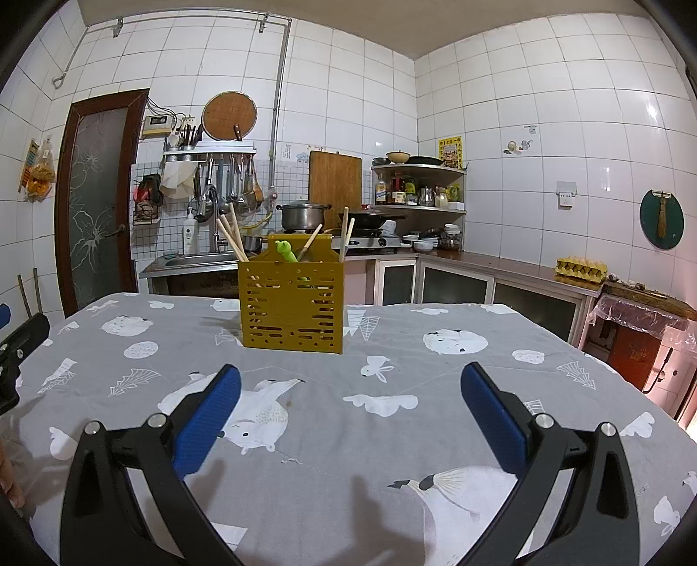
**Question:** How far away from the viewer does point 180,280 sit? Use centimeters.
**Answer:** 103.9 cm.

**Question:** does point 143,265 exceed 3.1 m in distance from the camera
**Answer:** No.

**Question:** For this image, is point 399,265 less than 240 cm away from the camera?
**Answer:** Yes.

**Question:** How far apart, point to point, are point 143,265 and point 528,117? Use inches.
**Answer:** 106.5 in.

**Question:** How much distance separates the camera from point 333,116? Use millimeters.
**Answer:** 1730 mm.

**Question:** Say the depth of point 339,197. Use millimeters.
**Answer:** 1877 mm.

